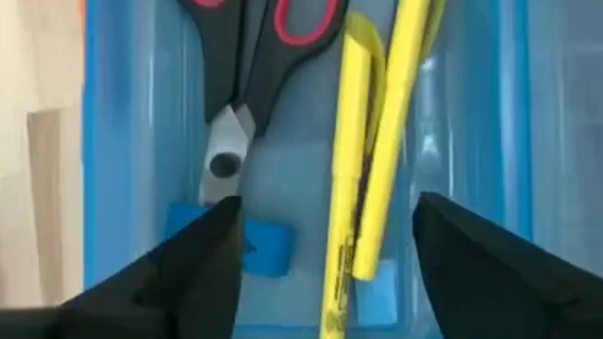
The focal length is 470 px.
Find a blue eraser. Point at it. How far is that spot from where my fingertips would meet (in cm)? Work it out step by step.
Where the fingertips would meet: pixel (329, 218), depth ≈ 10.9 cm
Blue eraser: pixel (375, 292), depth ≈ 18.0 cm
Forward = object depth − fingertip depth = 18.0 − 10.9 = 7.1 cm
Right of the fingertips ≈ 2.5 cm
Down from the fingertips ≈ 4.1 cm
Distance = √(forward² + right² + down²) = √(7.1² + 2.5² + 4.1²) = 8.6 cm
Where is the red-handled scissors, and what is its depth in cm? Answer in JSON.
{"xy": [238, 113], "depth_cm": 18.2}
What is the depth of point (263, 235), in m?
0.176
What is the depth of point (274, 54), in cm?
17.9
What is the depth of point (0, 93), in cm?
19.9
